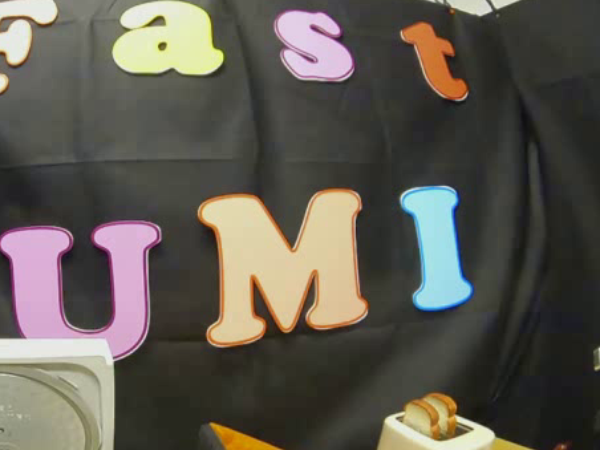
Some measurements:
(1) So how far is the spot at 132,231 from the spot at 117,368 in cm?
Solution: 27.8 centimeters
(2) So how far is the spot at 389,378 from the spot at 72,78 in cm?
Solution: 94.1 centimeters
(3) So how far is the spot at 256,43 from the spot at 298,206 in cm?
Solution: 39.9 centimeters
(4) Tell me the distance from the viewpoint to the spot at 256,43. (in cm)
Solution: 84.1 centimeters
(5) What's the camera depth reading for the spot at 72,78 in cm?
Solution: 70.5 centimeters
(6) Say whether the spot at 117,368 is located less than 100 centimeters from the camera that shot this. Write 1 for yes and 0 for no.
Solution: 1
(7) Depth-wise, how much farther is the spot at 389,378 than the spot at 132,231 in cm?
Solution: 15.0 centimeters
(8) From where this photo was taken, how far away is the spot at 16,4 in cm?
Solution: 69.6 centimeters
